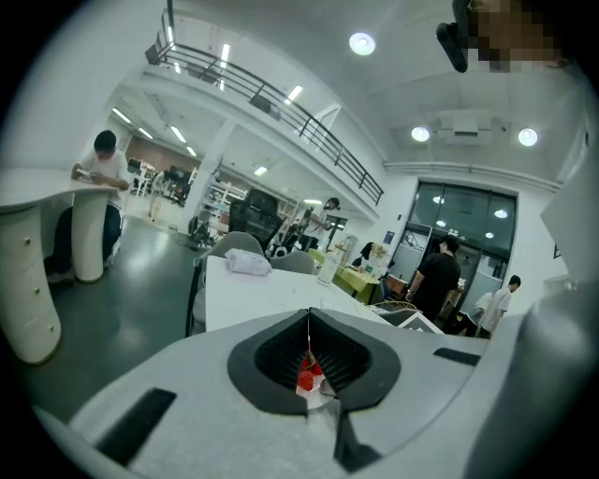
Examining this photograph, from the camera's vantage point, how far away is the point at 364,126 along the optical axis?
396.9 centimetres

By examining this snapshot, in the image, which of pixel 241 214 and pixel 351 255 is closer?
pixel 241 214

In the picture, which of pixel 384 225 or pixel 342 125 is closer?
pixel 342 125

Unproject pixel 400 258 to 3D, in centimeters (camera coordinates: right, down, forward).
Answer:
(354.7, 68.3, 461.7)

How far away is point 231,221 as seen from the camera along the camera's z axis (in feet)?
4.175

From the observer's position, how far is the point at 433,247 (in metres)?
3.824

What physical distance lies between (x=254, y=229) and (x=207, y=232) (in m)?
1.696

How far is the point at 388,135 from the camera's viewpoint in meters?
4.331

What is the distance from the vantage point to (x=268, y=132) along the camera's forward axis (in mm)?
2559

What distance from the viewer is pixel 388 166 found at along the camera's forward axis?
5092 millimetres

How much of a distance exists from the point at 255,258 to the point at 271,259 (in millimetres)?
834

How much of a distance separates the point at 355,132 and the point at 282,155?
3.021m

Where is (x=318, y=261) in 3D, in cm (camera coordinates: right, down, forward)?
(24.9, 35.1, 229.9)

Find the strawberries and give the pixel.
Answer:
(309,374)

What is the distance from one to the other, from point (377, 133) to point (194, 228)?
6393mm

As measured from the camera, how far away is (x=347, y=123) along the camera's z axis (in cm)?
385.5

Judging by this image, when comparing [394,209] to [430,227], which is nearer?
[430,227]

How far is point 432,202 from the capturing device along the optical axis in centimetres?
407.5
